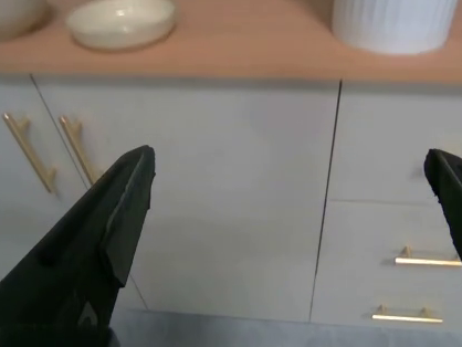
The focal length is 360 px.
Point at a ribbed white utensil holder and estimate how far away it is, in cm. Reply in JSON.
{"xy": [396, 2], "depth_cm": 37.5}
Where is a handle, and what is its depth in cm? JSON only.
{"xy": [18, 127], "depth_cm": 49.0}
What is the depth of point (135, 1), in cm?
49.9
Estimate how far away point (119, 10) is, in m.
0.495
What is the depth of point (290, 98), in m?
0.439
